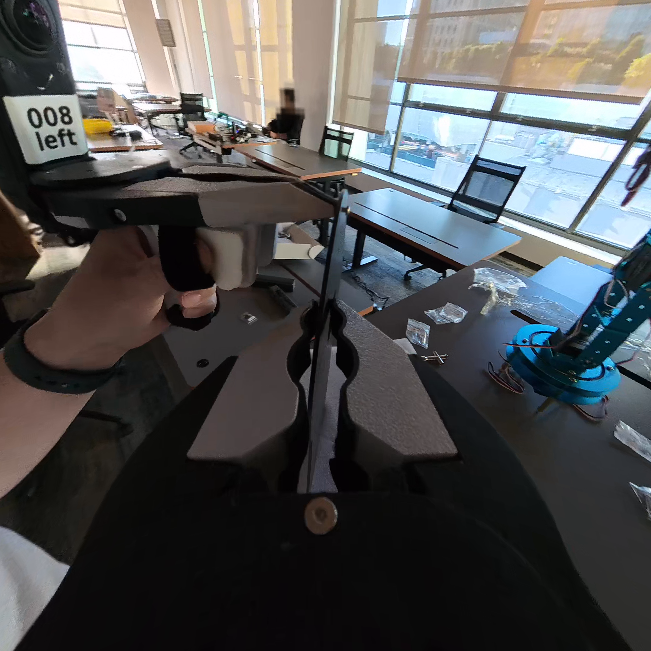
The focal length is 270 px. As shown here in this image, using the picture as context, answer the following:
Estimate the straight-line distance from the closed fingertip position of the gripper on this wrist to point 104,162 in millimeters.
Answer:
155

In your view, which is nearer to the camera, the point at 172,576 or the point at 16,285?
the point at 172,576

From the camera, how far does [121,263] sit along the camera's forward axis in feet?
0.543

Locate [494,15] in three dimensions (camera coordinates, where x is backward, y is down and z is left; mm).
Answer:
(-2602, -2951, -1610)

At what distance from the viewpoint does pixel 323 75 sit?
4.047 meters

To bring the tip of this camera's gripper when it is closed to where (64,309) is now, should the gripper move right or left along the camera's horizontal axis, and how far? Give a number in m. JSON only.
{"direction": "left", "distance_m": 0.162}

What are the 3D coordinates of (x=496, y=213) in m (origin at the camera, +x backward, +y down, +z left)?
(-2.239, -0.921, -1.402)

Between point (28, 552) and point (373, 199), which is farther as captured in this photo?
point (373, 199)

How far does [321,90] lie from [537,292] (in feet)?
16.568

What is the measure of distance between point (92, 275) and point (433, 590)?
21.4 centimetres

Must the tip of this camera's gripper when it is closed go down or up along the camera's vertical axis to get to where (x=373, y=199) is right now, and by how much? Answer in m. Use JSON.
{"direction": "up", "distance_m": 1.030}

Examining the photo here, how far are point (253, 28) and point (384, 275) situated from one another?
552.7 centimetres

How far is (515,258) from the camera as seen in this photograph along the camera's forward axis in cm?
306.6

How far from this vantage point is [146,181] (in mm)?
143

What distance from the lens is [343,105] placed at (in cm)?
412.1

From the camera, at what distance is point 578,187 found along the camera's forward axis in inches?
104.92

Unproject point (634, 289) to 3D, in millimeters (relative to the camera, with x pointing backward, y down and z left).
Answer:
(-285, -38, -322)

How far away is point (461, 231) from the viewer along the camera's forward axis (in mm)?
1884

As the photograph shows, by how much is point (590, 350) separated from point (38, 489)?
1861mm

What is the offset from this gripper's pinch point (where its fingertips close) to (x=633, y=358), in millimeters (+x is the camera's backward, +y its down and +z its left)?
(-304, 69, -517)

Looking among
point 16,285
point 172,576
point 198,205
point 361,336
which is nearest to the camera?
point 172,576

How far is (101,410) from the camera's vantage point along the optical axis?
1441 mm

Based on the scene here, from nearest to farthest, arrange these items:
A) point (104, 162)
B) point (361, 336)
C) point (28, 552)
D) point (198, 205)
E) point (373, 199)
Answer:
1. point (361, 336)
2. point (198, 205)
3. point (104, 162)
4. point (28, 552)
5. point (373, 199)

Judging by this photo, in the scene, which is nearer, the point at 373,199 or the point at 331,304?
the point at 331,304

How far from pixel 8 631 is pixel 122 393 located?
63.67 inches

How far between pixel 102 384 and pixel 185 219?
0.545ft

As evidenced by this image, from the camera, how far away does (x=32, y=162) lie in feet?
0.476
